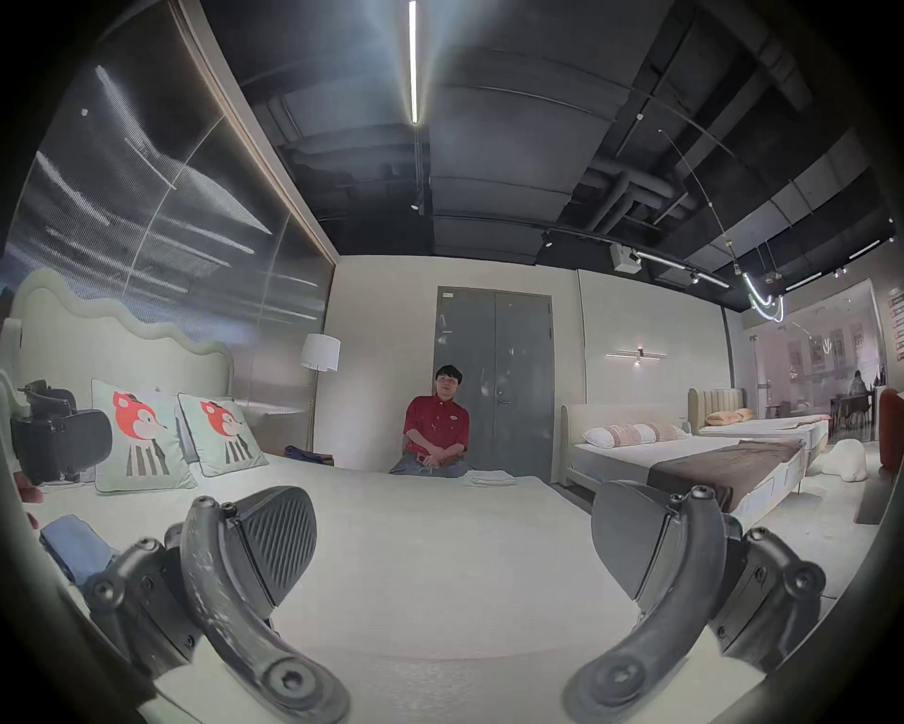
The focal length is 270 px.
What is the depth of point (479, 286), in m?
3.23
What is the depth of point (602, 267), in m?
3.37
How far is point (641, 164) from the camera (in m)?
2.31
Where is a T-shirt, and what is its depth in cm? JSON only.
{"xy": [440, 421], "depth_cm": 188.4}
